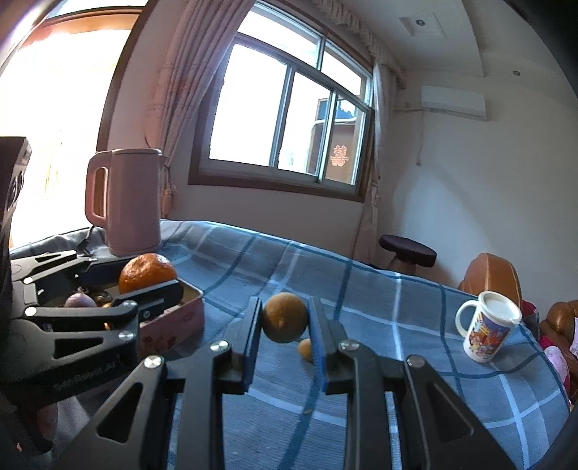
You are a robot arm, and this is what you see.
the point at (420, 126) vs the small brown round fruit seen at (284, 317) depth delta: 179.1 cm.
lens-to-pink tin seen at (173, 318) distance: 20.9 cm.
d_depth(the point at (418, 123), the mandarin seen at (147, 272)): 178.3 cm.
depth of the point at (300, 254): 43.5 cm.
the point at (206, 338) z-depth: 24.4 cm.
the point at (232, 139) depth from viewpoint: 129.4 cm.
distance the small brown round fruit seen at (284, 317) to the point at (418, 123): 282.4 cm.
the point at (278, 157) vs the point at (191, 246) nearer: The point at (191, 246).
